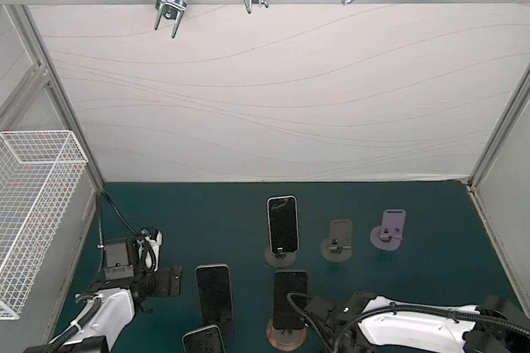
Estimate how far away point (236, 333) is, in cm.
92.9
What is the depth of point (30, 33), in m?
0.89
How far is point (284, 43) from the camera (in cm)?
93.0
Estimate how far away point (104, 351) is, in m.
0.46
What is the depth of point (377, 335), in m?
0.61
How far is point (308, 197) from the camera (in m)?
1.22
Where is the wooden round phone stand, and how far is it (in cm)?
(286, 340), 91.2 cm
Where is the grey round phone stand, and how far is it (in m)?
(336, 247), 1.039 m
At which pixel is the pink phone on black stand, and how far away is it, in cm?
(216, 306), 86.9 cm
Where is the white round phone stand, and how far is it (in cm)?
(275, 260), 106.9 cm
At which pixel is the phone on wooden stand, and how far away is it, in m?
(290, 292), 0.796 m
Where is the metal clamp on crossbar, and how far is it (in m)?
(172, 5), 0.820 m
